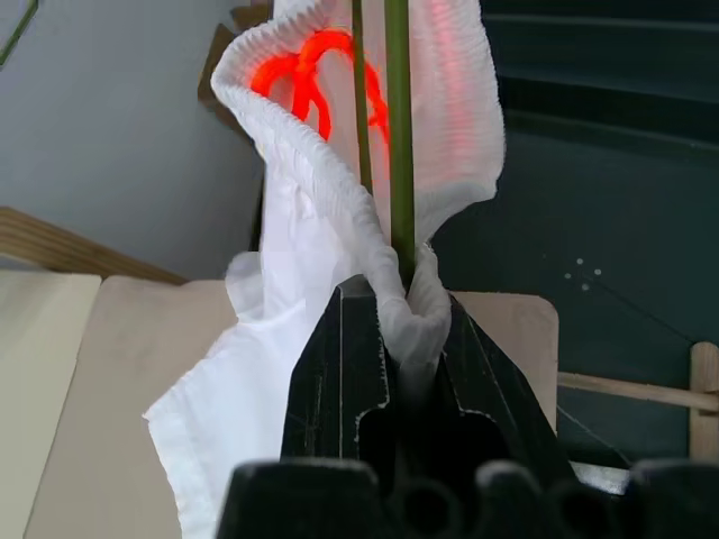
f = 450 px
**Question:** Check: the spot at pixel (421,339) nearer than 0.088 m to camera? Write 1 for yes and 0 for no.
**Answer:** 1

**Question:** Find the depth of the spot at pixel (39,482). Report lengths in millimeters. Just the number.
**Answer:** 390

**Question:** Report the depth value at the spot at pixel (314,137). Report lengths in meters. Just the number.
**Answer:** 0.11

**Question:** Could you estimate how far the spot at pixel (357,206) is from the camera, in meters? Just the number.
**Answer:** 0.08

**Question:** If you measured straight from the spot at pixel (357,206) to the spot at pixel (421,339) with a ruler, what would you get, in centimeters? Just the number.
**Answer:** 3

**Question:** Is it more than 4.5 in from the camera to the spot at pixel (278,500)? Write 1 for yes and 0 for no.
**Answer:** 0

